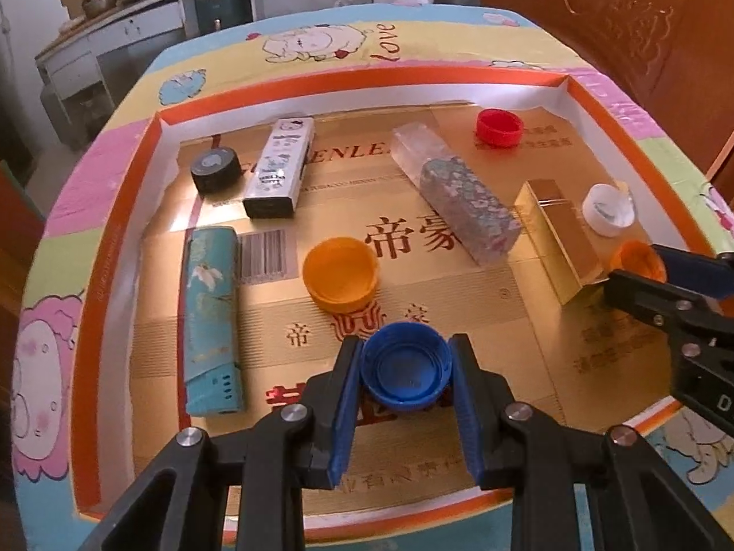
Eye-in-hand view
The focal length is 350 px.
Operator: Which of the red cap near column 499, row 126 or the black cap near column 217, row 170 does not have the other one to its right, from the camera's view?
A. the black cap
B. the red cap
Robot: B
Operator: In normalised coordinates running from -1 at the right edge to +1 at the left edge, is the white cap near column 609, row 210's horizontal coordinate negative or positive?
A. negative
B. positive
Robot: A
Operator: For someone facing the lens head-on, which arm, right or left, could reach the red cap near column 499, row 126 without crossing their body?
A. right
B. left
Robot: B
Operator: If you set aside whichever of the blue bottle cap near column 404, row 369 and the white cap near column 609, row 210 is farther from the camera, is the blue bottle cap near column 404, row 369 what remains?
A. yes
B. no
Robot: A
